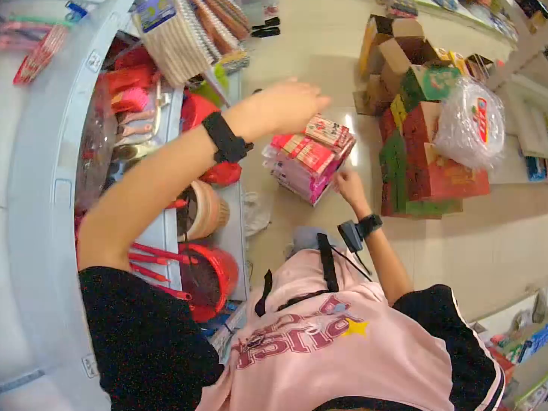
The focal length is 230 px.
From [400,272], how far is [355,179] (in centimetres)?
23.5

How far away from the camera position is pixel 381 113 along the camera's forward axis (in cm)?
116.6

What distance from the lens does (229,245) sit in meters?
1.19

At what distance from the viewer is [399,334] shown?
0.675 ft

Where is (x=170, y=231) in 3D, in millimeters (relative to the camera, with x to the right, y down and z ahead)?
(-285, 70, 585)

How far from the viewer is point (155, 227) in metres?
0.55

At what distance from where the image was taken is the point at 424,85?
715mm

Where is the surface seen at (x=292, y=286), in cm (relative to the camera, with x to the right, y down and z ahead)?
(3.8, 16.6, 45.4)

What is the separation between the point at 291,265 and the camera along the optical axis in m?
0.59

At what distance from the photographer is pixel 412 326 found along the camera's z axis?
0.702 ft

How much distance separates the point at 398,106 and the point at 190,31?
40.30 inches

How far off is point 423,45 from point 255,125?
1.12 meters

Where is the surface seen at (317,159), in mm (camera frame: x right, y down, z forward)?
(170, -181, 887)

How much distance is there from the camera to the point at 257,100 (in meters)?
0.24

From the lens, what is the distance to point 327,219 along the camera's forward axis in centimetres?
124.3
